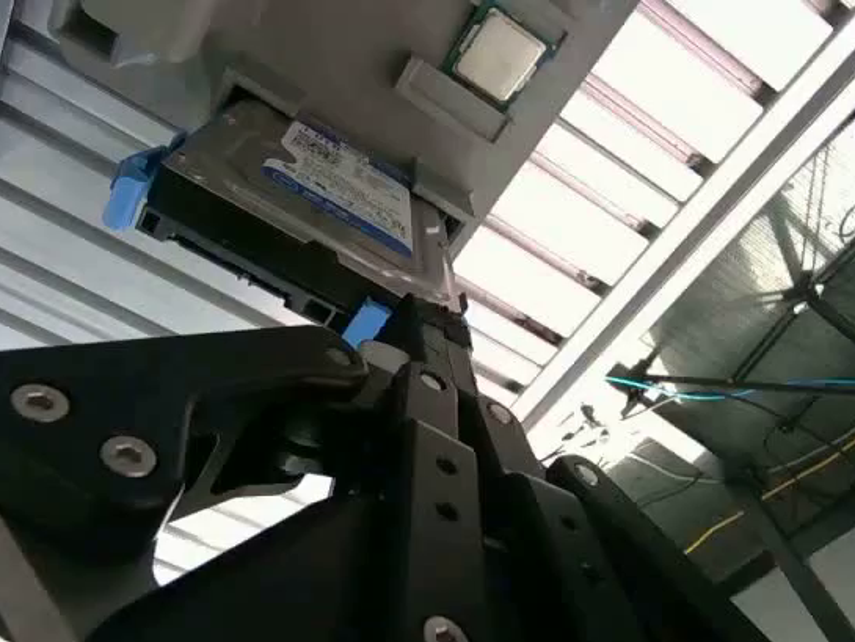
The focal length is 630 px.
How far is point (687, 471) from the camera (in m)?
1.482
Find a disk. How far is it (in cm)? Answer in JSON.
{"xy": [316, 189], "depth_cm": 21.9}
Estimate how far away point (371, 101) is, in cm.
29.3
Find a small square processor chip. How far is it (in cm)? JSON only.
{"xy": [499, 52], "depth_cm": 27.5}
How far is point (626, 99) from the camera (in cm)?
30.3
